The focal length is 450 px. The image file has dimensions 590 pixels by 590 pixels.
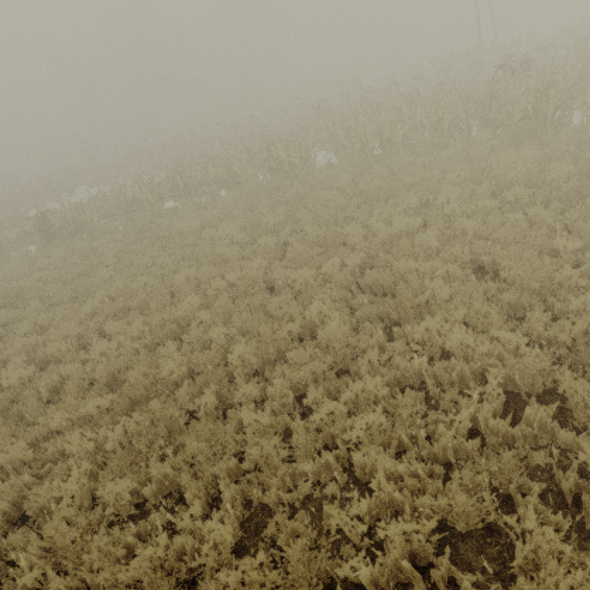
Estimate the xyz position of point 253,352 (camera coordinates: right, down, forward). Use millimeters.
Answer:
(-685, 922, 7510)

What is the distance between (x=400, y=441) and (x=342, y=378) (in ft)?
4.97

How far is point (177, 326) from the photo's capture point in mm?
9580

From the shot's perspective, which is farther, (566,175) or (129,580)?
(566,175)

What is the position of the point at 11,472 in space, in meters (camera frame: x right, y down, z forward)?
(-4.13, 2.56, 6.71)

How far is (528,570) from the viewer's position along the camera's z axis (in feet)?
12.2

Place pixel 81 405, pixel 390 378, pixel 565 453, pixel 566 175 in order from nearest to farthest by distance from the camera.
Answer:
pixel 565 453
pixel 390 378
pixel 81 405
pixel 566 175

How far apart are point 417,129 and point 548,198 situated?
9.50 metres

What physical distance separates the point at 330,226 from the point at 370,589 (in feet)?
29.7

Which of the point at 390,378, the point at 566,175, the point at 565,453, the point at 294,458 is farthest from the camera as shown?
the point at 566,175

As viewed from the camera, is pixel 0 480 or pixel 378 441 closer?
pixel 378 441

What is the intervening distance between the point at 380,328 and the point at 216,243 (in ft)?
22.1

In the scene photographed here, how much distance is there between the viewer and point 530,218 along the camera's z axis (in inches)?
355

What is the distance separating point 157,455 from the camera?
20.2 ft

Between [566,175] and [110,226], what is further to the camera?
[110,226]

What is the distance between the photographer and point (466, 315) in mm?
7201

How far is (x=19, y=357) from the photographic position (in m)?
9.48

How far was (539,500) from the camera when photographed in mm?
4438

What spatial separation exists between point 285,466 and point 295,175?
543 inches

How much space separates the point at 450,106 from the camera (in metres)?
17.2

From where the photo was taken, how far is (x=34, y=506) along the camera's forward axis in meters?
5.92

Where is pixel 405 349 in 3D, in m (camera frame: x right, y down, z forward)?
(1.62, 0.77, 6.63)

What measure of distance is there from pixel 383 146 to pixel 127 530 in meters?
15.4
